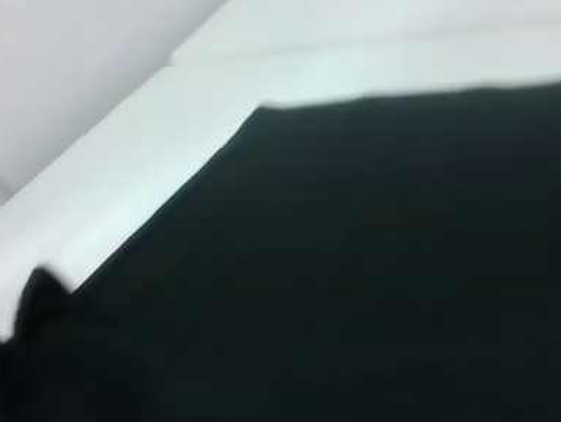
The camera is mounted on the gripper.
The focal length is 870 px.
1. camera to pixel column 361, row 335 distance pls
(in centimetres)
42.7
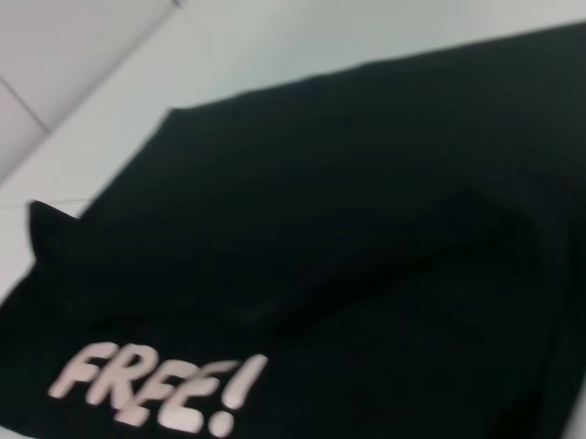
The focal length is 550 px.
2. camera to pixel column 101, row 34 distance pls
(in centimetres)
100.8
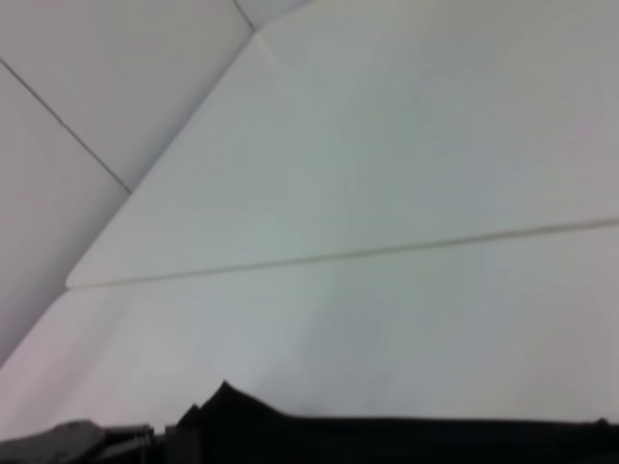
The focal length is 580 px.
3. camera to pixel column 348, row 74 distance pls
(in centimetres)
68.6
